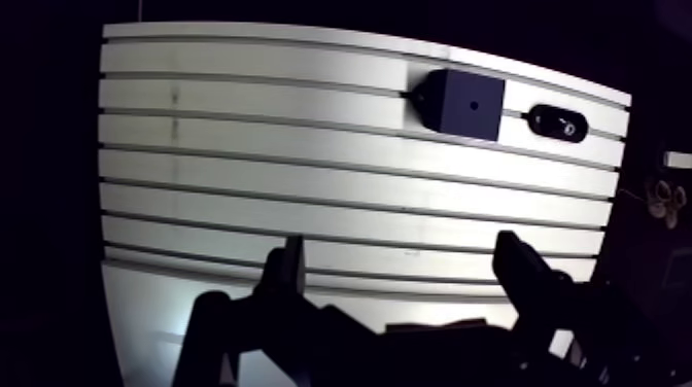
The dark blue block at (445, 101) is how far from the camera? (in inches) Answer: 16.4 inches
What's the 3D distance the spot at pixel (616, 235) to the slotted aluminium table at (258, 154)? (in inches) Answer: 73.5 inches
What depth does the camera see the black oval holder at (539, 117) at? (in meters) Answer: 0.482 meters
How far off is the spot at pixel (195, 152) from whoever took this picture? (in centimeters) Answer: 50.5 centimeters
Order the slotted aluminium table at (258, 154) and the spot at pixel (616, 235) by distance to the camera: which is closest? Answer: The slotted aluminium table at (258, 154)
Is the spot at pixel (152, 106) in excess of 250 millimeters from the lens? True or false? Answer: True
